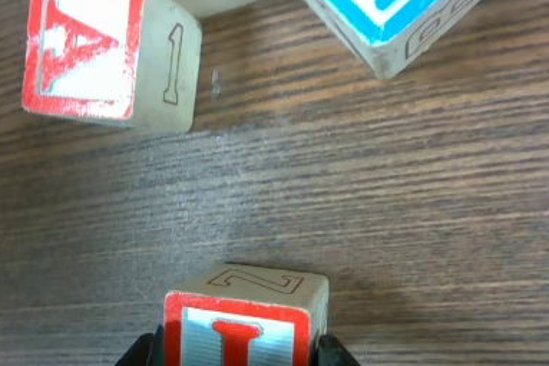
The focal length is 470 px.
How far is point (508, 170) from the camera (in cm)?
10.0
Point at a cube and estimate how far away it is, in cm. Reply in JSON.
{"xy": [112, 56], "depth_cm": 9.7}
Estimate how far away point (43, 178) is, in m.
0.141
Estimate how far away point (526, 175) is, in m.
0.098
